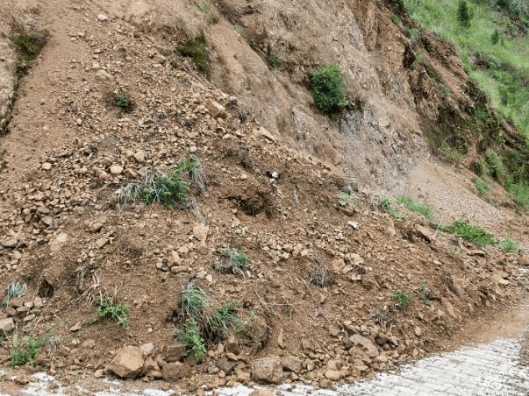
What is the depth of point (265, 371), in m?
4.781
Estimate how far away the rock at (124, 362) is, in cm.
451.6
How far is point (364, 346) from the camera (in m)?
5.578
